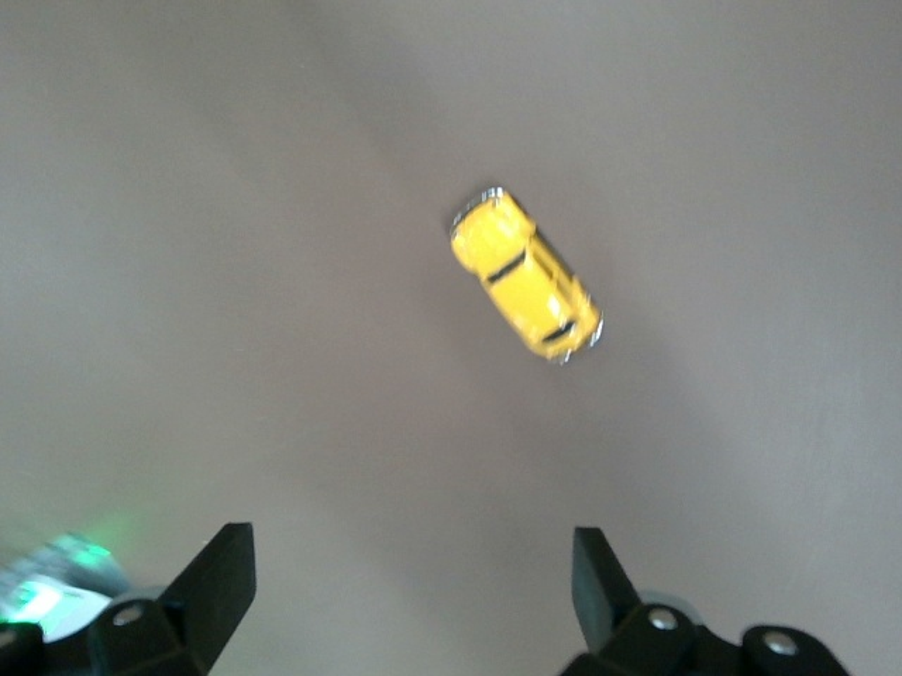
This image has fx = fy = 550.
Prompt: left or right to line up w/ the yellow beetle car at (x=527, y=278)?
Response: Right.

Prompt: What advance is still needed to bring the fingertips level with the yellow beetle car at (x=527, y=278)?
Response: 15.2cm.

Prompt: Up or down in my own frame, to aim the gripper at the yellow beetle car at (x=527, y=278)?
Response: Up.

